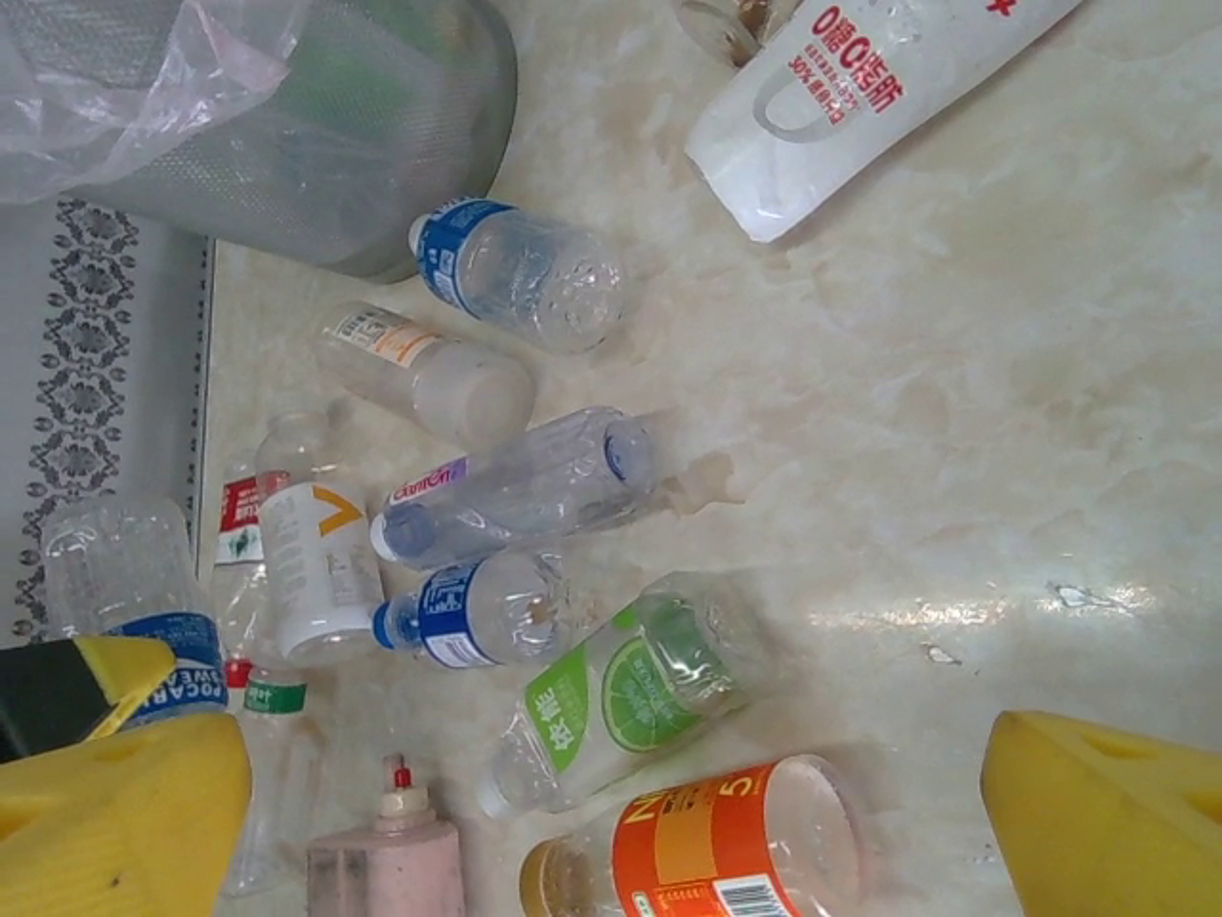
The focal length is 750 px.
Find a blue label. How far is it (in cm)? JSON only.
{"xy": [443, 234], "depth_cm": 40.4}
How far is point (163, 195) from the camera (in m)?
0.387
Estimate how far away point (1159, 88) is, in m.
0.267
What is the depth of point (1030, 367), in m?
0.281
